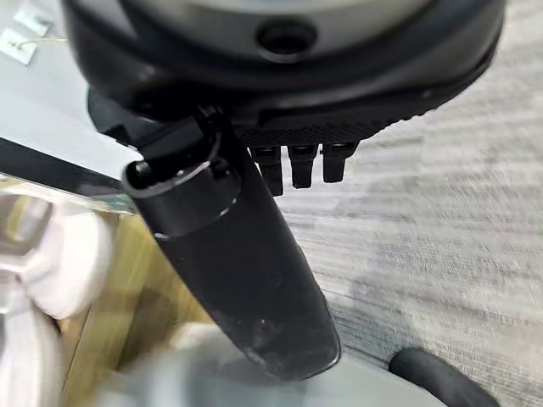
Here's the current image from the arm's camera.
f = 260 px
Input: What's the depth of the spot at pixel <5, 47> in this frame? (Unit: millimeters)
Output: 725 mm
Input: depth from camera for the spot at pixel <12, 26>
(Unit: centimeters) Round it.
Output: 73 cm
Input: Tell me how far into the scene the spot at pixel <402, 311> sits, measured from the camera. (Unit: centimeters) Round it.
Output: 47 cm
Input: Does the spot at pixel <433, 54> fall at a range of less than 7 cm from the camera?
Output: yes
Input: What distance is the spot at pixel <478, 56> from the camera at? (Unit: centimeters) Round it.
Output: 5 cm
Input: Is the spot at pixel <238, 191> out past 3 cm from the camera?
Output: yes
